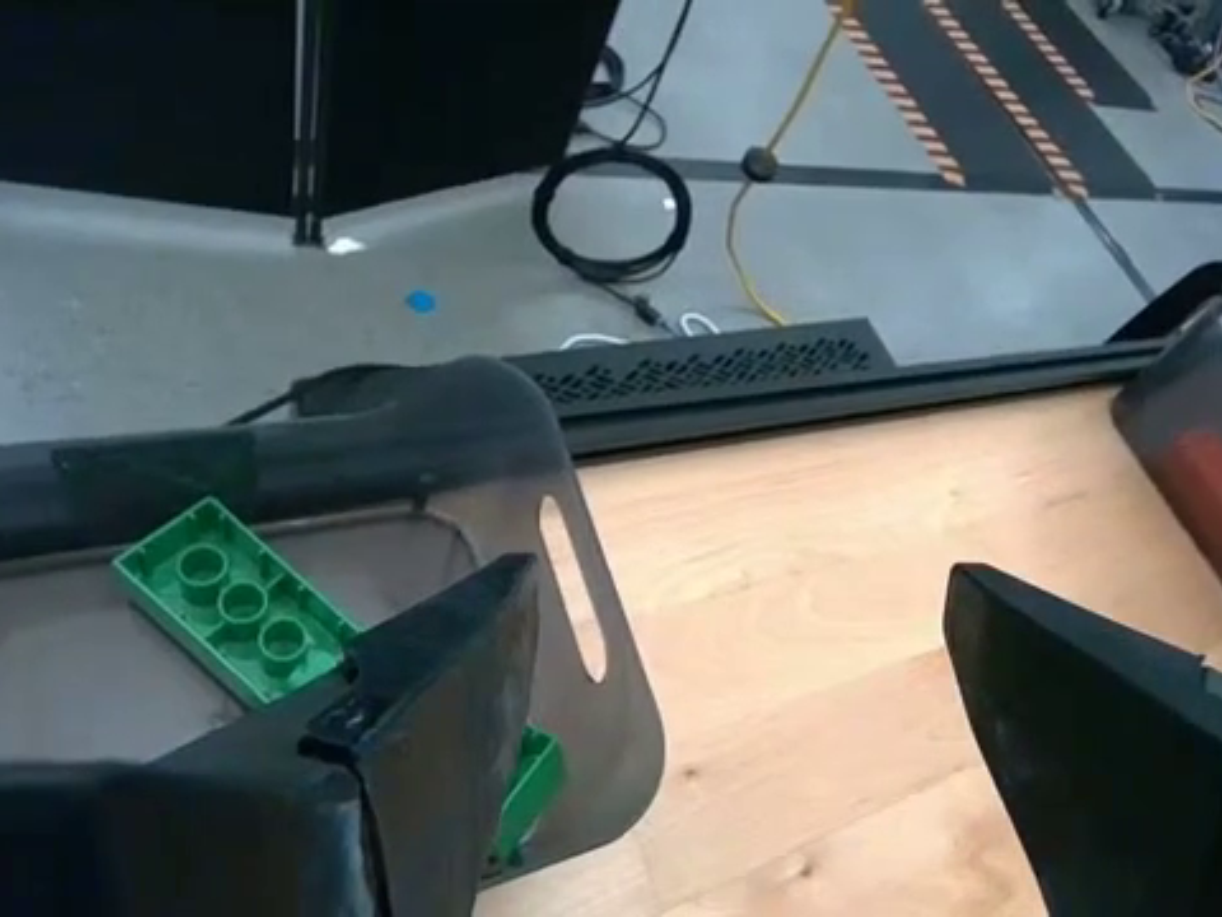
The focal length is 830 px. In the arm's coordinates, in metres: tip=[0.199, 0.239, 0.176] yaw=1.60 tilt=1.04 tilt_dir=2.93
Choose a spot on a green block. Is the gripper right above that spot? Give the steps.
Green block: at (232, 592)
Where the gripper would land: (478, 877)
Error right in the image ~ -0.087 m
Error up in the image ~ 0.066 m
Image right, in the arm's axes = (cos(yaw), sin(yaw)) = (cos(1.60), sin(1.60)) = (-0.029, 1.000)
Image up, in the arm's axes = (-sin(yaw), cos(yaw)) = (-1.000, -0.029)
Move = error right * image right + error up * image up = -0.087 * (-0.029, 1.000) + 0.066 * (-1.000, -0.029) = (-0.063, -0.089) m
Goal = tip + move = (0.199, 0.239) + (-0.063, -0.089) = (0.136, 0.150) m
Length of the move = sqrt((-0.063)**2 + (-0.089)**2) = 0.109 m
Lined up (within 0.02 m)? 0.109 >= 0.02, so no
